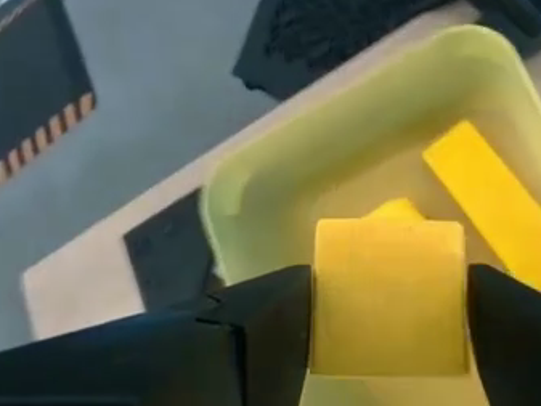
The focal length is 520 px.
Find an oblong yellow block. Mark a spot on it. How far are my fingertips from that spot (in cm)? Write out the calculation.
Where the fingertips would meet: pixel (388, 290), depth ≈ 11.0 cm
Oblong yellow block: pixel (500, 206), depth ≈ 21.1 cm
Ahead = object depth - fingertip depth = 21.1 - 11.0 = 10.1 cm
Right of the fingertips ≈ 5.5 cm
Down from the fingertips ≈ -1.6 cm
Straight-line distance = sqrt(ahead^2 + right^2 + down^2) = sqrt(10.1^2 + 5.5^2 + (-1.6)^2) = 11.6 cm
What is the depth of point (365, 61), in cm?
25.1
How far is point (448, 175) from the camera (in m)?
0.22
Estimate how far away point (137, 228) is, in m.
0.27
